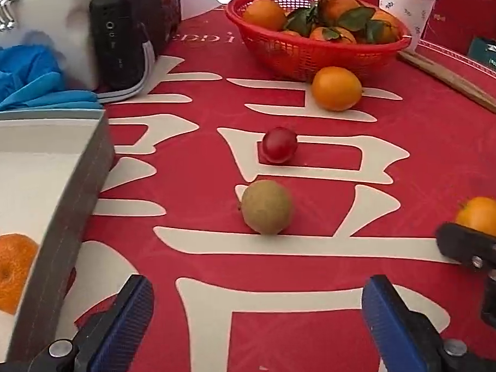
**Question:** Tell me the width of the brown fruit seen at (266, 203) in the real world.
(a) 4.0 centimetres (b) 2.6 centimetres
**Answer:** (b)

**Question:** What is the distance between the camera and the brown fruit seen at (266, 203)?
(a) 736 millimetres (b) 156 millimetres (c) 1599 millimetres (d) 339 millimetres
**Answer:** (b)

